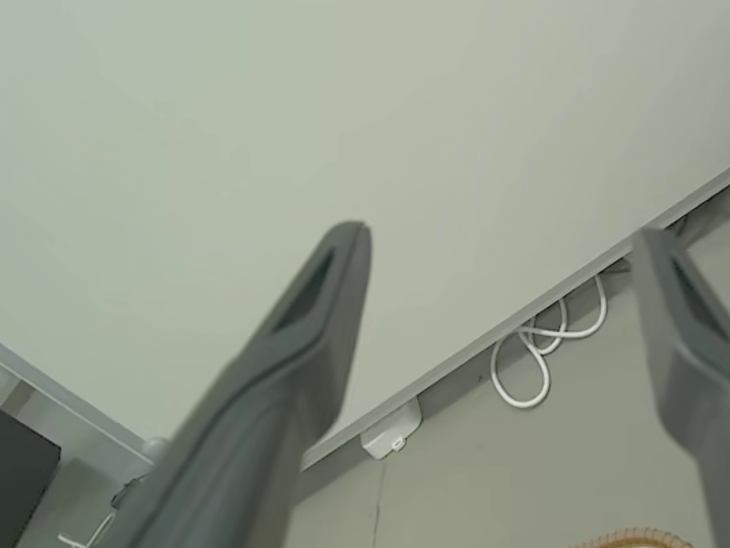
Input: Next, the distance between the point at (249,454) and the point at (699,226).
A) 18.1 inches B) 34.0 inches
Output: B
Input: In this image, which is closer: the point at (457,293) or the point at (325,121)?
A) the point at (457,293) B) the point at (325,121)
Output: B
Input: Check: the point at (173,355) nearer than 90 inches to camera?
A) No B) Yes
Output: B
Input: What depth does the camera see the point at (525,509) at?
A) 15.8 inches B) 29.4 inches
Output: B
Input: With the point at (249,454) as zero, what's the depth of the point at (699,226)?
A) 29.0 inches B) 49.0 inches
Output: A
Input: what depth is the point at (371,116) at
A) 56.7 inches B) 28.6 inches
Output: B
